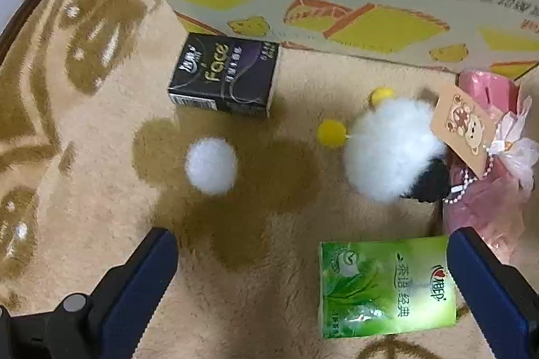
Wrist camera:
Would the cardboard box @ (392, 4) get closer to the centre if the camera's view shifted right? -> yes
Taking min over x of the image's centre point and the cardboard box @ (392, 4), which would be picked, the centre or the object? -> the centre
